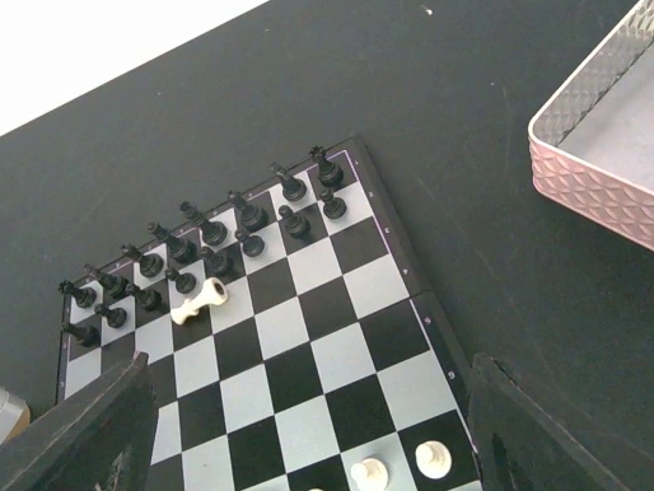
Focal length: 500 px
How far away from the fingertips is the pink-sided tray @ 627,149? Reply in plain English. -> From the end effector fingertips to the pink-sided tray @ 627,149 it is 277 mm.
